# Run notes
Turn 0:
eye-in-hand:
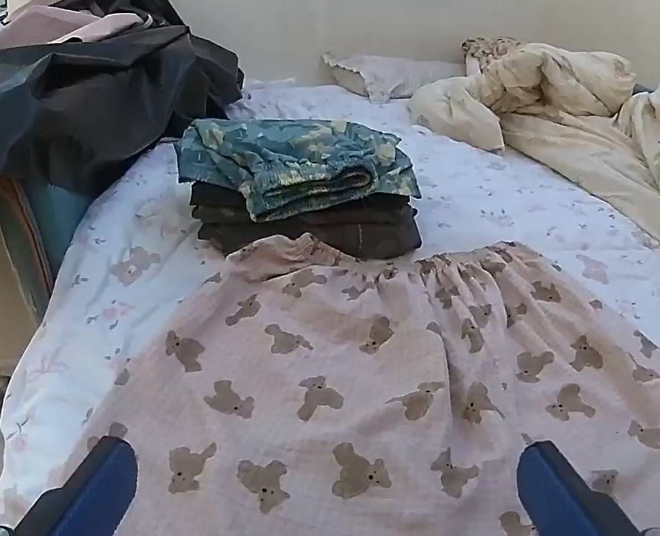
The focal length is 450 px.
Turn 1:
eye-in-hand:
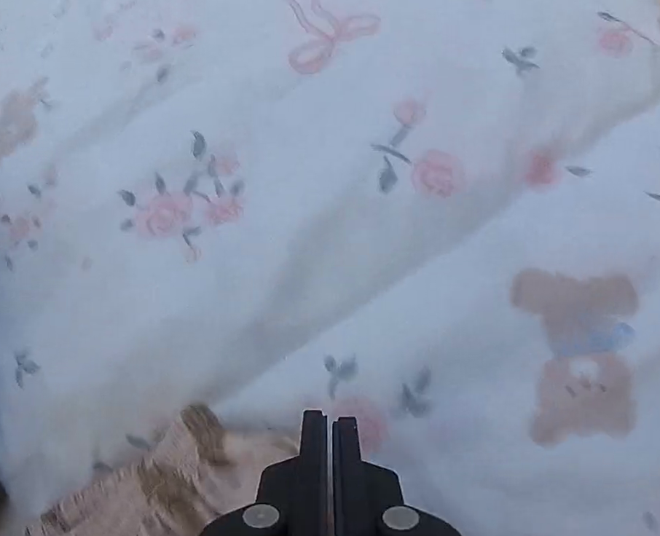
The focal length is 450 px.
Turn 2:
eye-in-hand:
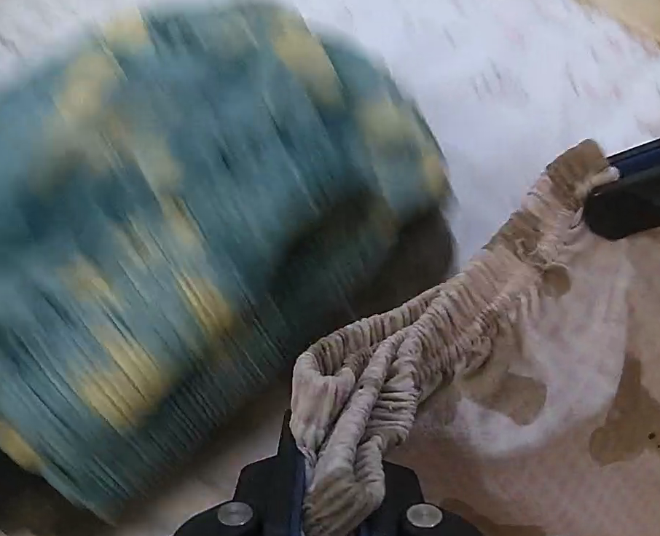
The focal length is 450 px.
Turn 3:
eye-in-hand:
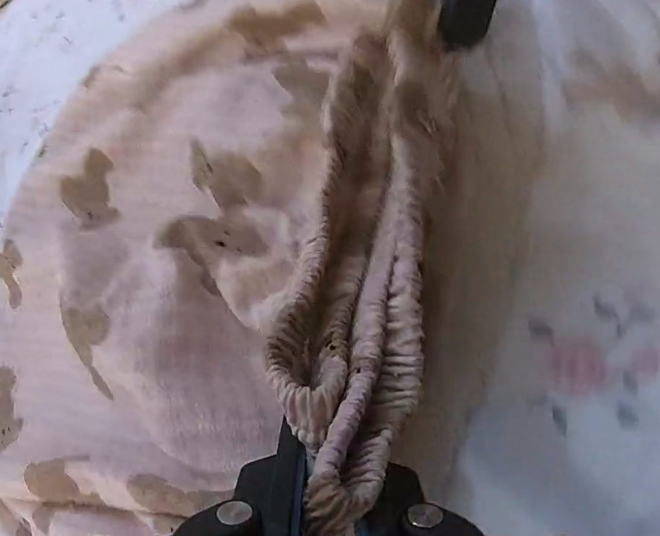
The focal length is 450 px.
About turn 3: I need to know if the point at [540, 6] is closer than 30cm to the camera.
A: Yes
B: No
A: Yes
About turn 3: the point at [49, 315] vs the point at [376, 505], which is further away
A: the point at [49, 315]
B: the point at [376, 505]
A: the point at [49, 315]
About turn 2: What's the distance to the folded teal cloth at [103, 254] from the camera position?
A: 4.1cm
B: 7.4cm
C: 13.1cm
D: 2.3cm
C: 13.1cm
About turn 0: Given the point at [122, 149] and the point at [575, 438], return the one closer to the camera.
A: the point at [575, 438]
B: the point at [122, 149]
A: the point at [575, 438]
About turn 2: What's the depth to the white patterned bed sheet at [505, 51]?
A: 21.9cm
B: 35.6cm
B: 35.6cm
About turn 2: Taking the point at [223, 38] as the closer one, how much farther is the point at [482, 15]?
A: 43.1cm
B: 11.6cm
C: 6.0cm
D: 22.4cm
D: 22.4cm
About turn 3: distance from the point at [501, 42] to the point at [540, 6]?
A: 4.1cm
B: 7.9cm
A: 4.1cm
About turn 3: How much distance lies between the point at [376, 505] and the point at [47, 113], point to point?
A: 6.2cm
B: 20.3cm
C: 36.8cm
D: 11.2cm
C: 36.8cm
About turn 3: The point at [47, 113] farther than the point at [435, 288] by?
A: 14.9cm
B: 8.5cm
A: 14.9cm
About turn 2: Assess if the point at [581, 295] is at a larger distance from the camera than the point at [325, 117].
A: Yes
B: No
B: No
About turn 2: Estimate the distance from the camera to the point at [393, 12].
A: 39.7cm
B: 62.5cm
A: 39.7cm
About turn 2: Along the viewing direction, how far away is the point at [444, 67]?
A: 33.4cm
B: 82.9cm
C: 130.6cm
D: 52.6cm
A: 33.4cm
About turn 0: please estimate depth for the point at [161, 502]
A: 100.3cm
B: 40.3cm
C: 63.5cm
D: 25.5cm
D: 25.5cm
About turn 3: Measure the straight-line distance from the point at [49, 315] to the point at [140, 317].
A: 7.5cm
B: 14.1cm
A: 7.5cm
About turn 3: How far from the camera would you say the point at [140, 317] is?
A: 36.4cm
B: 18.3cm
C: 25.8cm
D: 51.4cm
B: 18.3cm
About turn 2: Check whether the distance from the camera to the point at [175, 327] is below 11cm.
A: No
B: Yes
A: No
